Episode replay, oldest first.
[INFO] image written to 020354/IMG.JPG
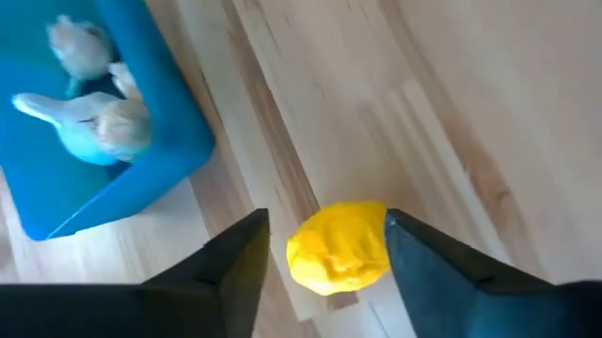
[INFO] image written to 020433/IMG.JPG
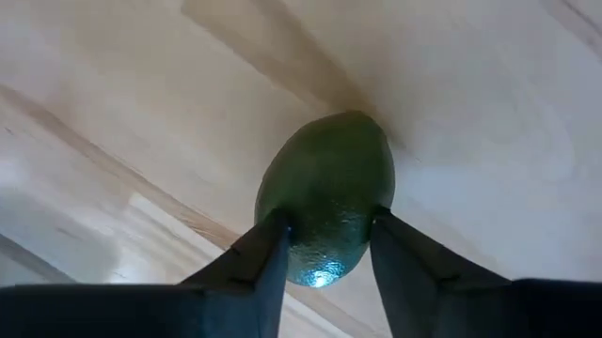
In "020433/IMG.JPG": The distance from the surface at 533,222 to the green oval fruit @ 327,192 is 10.2 centimeters.
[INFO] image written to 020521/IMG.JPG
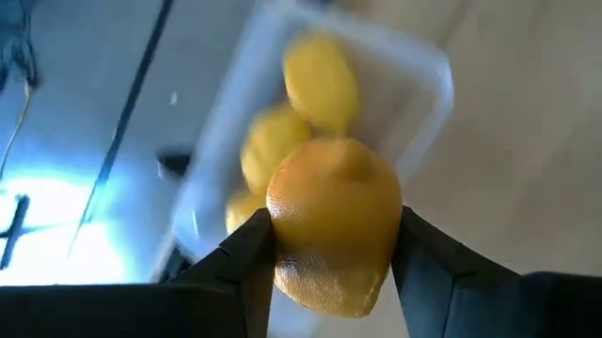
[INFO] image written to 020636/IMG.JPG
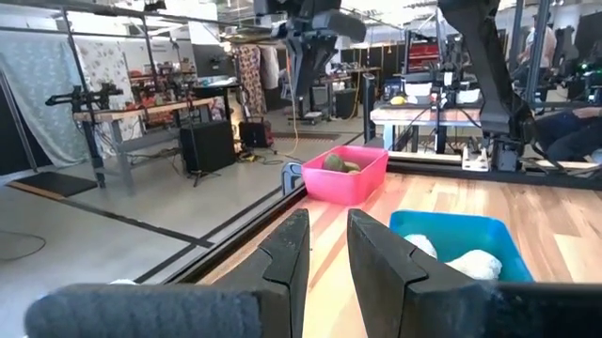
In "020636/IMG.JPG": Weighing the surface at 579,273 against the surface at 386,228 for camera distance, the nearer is the surface at 386,228.
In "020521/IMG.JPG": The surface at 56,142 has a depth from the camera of 203.6 centimeters.
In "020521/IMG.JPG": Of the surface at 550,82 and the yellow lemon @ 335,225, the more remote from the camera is the surface at 550,82.
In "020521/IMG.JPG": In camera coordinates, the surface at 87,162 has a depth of 190.1 centimeters.
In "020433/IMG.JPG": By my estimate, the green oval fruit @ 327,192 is 10.1 centimeters from the camera.
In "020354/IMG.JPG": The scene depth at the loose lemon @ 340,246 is 14.8 centimeters.
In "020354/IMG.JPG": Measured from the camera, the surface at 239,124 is 22.2 centimeters away.
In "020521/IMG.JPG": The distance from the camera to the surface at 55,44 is 196.6 centimeters.
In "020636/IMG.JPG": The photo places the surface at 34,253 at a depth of 219.9 centimeters.
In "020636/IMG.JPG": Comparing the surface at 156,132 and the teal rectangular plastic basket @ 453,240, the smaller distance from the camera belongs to the teal rectangular plastic basket @ 453,240.
